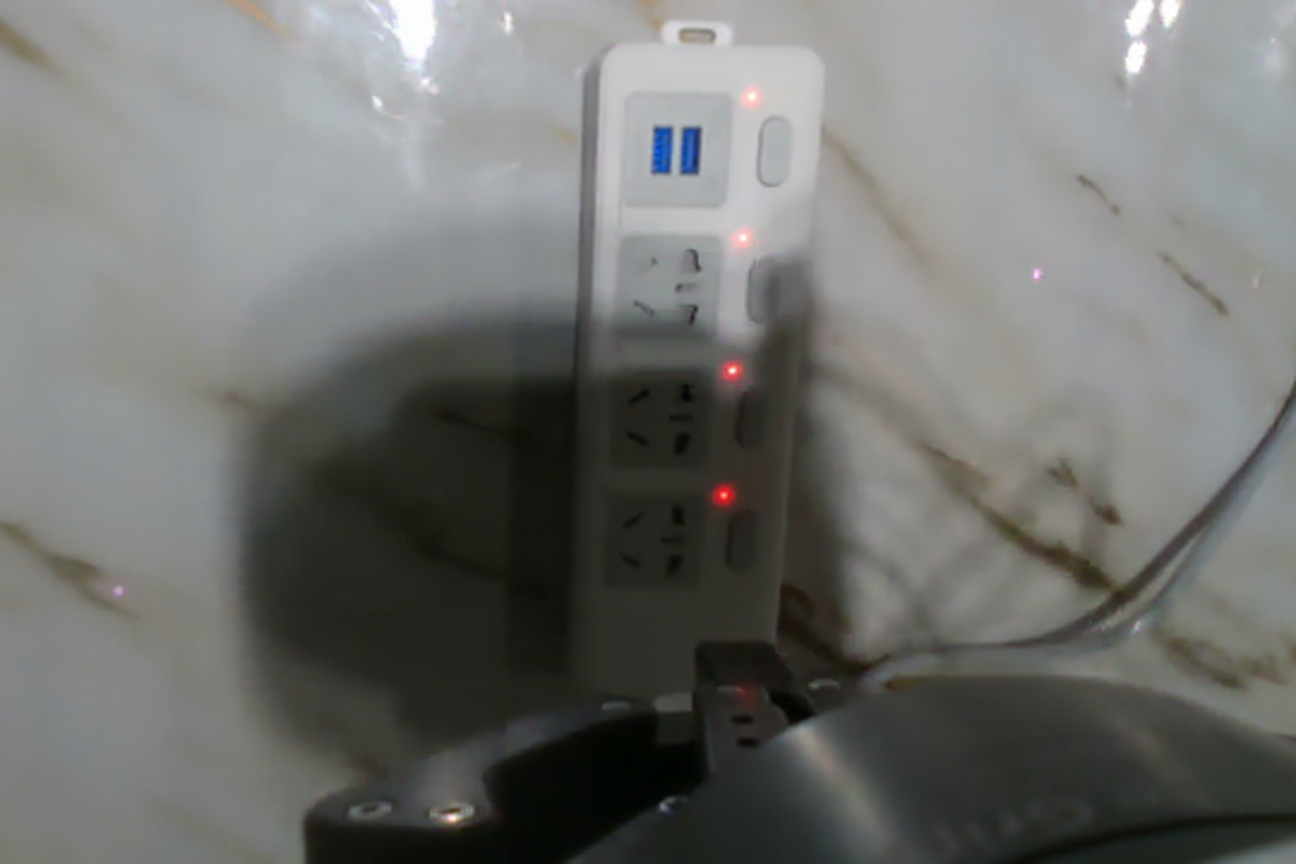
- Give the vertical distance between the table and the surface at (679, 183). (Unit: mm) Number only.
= 30
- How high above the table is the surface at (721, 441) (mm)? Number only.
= 30
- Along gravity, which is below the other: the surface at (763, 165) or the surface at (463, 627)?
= surface at (463, 627)
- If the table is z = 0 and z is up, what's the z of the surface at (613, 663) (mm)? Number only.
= 29
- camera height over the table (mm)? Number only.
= 368
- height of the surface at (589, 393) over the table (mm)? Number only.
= 26
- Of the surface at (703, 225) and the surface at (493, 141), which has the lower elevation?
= surface at (493, 141)
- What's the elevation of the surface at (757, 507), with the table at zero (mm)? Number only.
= 30
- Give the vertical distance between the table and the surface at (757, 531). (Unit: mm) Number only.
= 30
